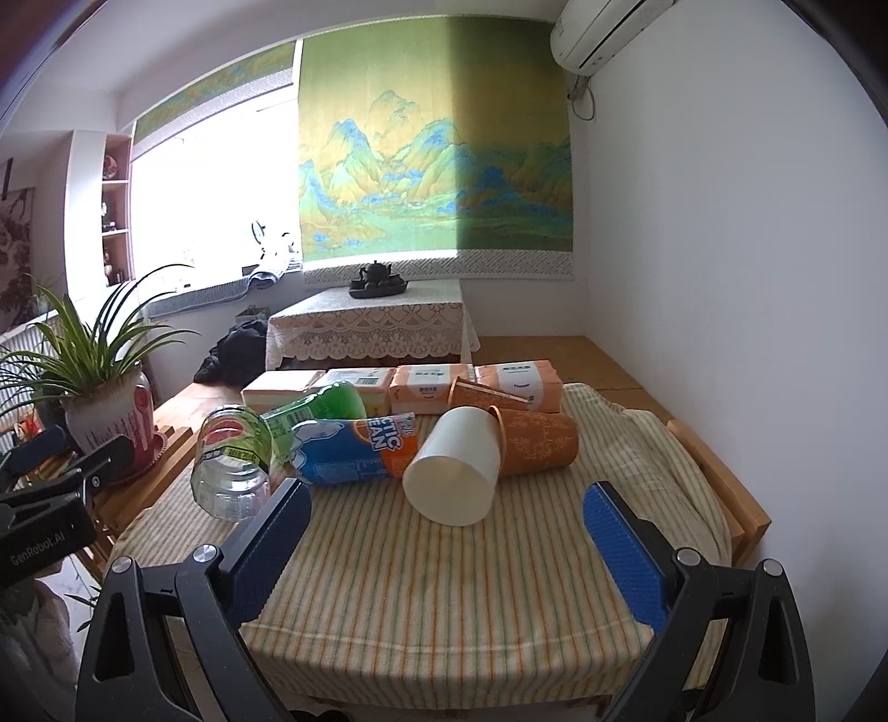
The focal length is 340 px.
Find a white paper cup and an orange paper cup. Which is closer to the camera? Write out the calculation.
White paper cup: at (448, 482), depth: about 26.0 cm
Orange paper cup: at (534, 442), depth: about 30.7 cm
Compare the depths: 26.0 < 30.7
Closer: white paper cup
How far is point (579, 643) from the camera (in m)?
0.16
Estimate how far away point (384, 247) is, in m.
1.67
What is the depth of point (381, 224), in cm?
161.9
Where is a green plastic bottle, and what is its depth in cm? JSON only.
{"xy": [337, 399], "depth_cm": 38.4}
